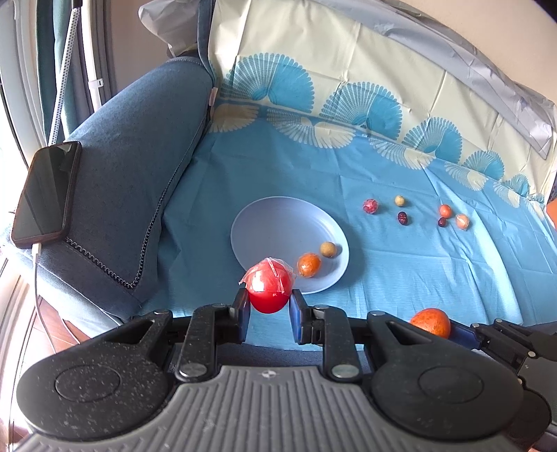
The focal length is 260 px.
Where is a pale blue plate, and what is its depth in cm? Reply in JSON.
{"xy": [283, 228], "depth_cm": 45.7}
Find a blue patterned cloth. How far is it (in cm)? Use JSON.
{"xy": [490, 270], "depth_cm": 48.0}
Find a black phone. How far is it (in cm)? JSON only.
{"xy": [49, 206], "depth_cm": 20.5}
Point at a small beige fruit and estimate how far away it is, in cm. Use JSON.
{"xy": [327, 248], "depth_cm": 42.6}
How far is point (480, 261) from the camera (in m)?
0.497
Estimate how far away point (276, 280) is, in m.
0.142
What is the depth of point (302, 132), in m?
0.698
